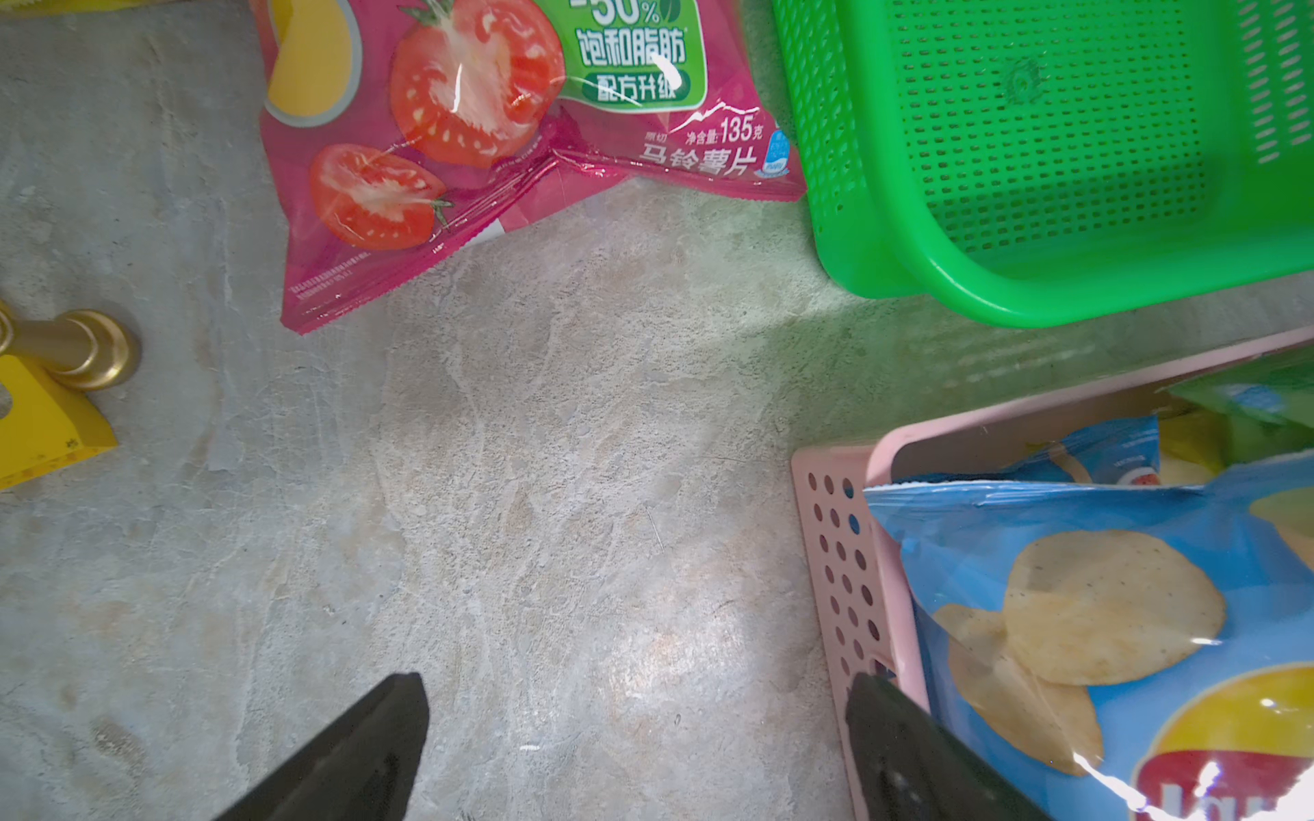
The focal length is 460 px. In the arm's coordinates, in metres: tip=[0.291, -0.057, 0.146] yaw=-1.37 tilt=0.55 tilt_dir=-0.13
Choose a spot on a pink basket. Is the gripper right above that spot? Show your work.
Pink basket: at (846, 468)
Going straight down, the gripper lands at: (587, 549)
Error right in the image ≈ 0.100 m
Error up in the image ≈ 0.039 m
Image right, in the arm's axes = (cos(yaw), sin(yaw)) = (cos(-1.37), sin(-1.37)) = (0.199, -0.980)
Image up, in the arm's axes = (-sin(yaw), cos(yaw)) = (0.980, 0.199)
Move = error right × image right + error up × image up = 0.100 × (0.199, -0.980) + 0.039 × (0.980, 0.199) = (0.058, -0.090) m
Goal = tip + move = (0.291, -0.057) + (0.058, -0.090) = (0.349, -0.147) m
Distance to move = √(0.058² + (-0.090)²) = 0.107 m
Lined up (within 0.02 m)? 0.107 ≥ 0.02, so no
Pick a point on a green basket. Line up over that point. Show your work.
Green basket: at (1061, 158)
Going straight down, the gripper lands at: (587, 549)
Error right in the image ≈ 0.290 m
Error up in the image ≈ 0.215 m
Image right, in the arm's axes = (cos(yaw), sin(yaw)) = (cos(-1.37), sin(-1.37)) = (0.199, -0.980)
Image up, in the arm's axes = (-sin(yaw), cos(yaw)) = (0.980, 0.199)
Move = error right × image right + error up × image up = 0.290 × (0.199, -0.980) + 0.215 × (0.980, 0.199) = (0.268, -0.241) m
Goal = tip + move = (0.291, -0.057) + (0.268, -0.241) = (0.559, -0.298) m
Distance to move = √(0.268² + (-0.241)²) = 0.360 m
Lined up before the move (within 0.02 m)? 0.360 ≥ 0.02, so no
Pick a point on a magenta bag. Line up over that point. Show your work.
Magenta bag: at (449, 118)
Going straight down, the gripper lands at: (587, 549)
Error right in the image ≈ -0.050 m
Error up in the image ≈ 0.141 m
Image right, in the arm's axes = (cos(yaw), sin(yaw)) = (cos(-1.37), sin(-1.37)) = (0.199, -0.980)
Image up, in the arm's axes = (-sin(yaw), cos(yaw)) = (0.980, 0.199)
Move = error right × image right + error up × image up = -0.050 × (0.199, -0.980) + 0.141 × (0.980, 0.199) = (0.128, 0.077) m
Goal = tip + move = (0.291, -0.057) + (0.128, 0.077) = (0.419, 0.020) m
Distance to move = √(0.128² + 0.077²) = 0.149 m
Lined up before the move (within 0.02 m)? 0.149 ≥ 0.02, so no
